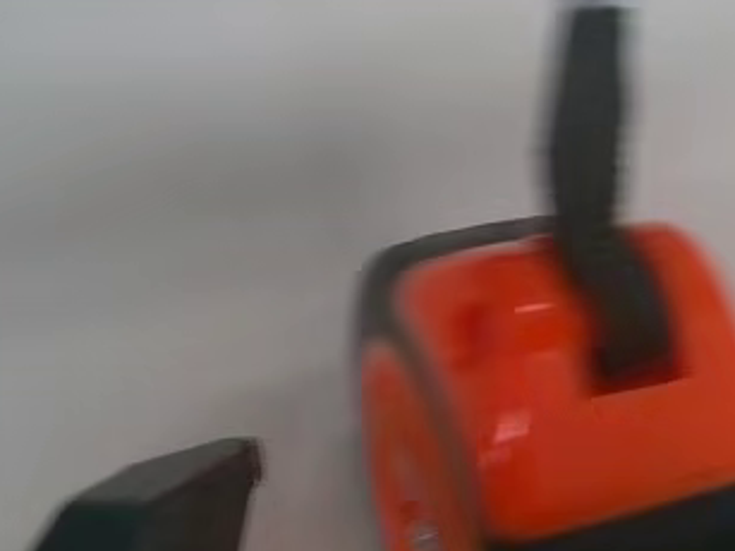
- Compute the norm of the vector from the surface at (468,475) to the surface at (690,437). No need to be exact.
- It's about 2 cm.
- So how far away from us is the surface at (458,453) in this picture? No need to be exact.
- That's 9 cm.
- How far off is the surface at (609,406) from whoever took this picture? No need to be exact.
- The camera is 8 cm from the surface at (609,406).
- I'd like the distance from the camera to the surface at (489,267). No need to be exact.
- Somewhere near 9 cm.
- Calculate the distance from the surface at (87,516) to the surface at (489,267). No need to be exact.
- It comes to 4 cm.
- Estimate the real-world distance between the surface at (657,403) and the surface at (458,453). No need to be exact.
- Somewhere around 2 cm.
